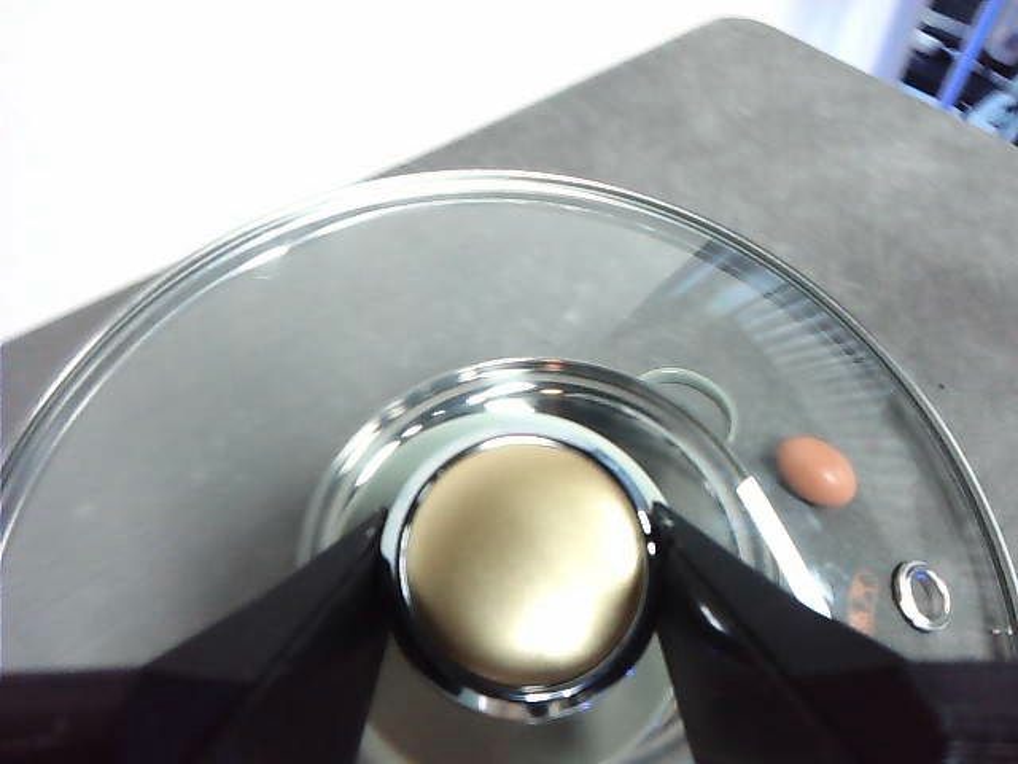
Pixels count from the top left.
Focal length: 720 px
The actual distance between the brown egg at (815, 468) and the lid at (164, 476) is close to 18 inches.
